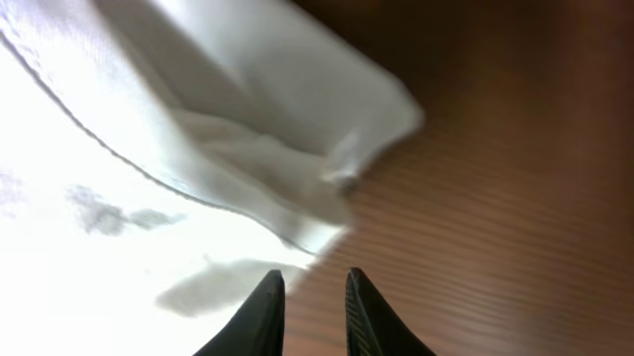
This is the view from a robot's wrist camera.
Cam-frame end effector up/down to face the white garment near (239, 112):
Up.
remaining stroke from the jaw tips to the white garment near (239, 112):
1.4 inches.
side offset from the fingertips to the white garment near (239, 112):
1.0 inches left.
